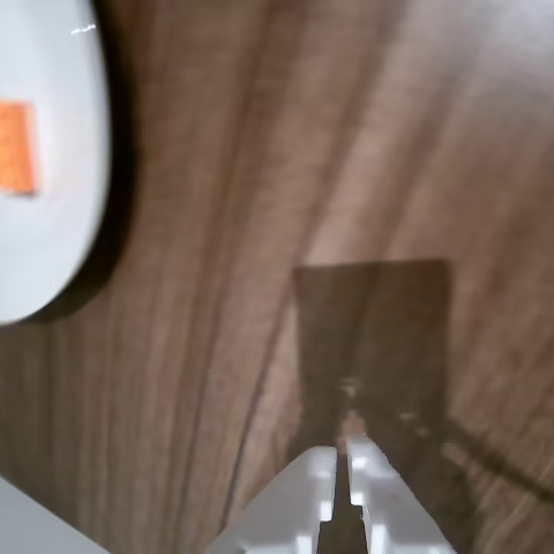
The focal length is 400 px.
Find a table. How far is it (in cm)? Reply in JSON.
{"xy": [534, 172], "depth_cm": 11.7}
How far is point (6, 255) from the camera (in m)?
0.20
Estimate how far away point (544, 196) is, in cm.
11.7
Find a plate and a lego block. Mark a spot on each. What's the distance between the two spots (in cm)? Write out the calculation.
Plate: pixel (67, 230), depth ~ 16.4 cm
Lego block: pixel (7, 144), depth ~ 16.5 cm
Difference in the image plane ~ 4.4 cm
Depth difference = 16.5 - 16.4 = 0.1 cm
Distance = sqrt(difference in the image plane**2 + depth difference**2) = sqrt(4.4**2 + 0.1**2) = 4.4 cm
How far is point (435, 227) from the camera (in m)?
0.13
